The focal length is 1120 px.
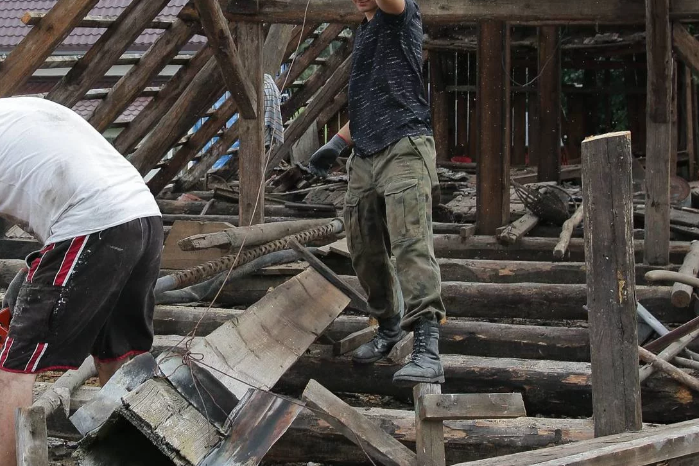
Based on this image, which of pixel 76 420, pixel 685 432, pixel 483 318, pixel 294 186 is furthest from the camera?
pixel 294 186

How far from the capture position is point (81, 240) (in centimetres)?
341

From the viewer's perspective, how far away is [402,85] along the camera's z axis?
448cm

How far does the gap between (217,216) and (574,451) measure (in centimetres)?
481

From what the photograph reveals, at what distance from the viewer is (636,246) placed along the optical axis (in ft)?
22.7

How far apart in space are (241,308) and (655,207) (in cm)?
223

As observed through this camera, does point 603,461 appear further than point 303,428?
No

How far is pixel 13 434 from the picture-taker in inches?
135

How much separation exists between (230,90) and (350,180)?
6.91 ft

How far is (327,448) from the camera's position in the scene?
4.21 meters

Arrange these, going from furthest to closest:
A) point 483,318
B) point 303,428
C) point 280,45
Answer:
point 280,45 → point 483,318 → point 303,428

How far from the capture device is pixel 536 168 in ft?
32.4

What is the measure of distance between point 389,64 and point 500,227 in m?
2.67

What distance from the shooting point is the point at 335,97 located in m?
11.1

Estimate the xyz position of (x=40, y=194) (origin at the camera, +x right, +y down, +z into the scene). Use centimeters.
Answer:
(-98, -12, 347)

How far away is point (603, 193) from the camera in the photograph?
11.9ft

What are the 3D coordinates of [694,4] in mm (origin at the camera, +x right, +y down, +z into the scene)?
(1828, -1234, 6194)

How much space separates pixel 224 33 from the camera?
253 inches

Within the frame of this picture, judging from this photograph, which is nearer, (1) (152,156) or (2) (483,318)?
(2) (483,318)

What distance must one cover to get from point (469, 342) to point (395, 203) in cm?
112

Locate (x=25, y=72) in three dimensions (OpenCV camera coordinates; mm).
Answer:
(-1896, -939, 6334)

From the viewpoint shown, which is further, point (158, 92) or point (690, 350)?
point (158, 92)

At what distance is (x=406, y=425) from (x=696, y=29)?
19.0 ft
